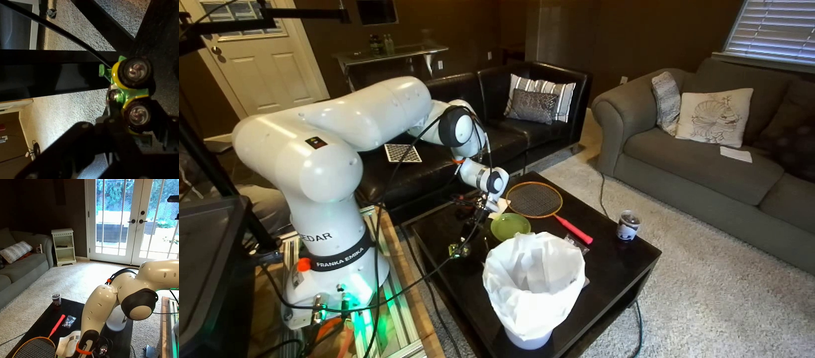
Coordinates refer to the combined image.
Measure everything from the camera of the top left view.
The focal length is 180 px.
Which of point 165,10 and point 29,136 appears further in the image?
point 29,136

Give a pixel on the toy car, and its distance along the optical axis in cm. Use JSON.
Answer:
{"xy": [131, 92], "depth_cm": 14.6}

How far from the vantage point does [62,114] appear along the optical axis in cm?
150.4

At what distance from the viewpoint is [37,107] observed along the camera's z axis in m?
2.058

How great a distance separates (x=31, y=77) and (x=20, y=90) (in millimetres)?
41

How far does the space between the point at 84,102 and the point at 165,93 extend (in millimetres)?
969

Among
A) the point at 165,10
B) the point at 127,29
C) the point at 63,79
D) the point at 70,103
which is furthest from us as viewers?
the point at 70,103

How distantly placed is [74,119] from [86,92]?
275mm

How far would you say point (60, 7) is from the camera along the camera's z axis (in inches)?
52.77

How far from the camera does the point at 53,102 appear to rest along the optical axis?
1.622 m

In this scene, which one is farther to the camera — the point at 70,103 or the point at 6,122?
the point at 6,122

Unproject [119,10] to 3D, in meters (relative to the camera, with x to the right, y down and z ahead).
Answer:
(0.134, -0.355, 0.817)

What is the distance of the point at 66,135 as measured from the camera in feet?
0.360

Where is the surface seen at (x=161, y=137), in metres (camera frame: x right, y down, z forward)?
(0.054, 0.036, 0.133)

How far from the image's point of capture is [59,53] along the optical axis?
1.350 feet

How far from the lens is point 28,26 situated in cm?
166.0

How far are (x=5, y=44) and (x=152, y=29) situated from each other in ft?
5.729

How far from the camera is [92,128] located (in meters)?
0.118
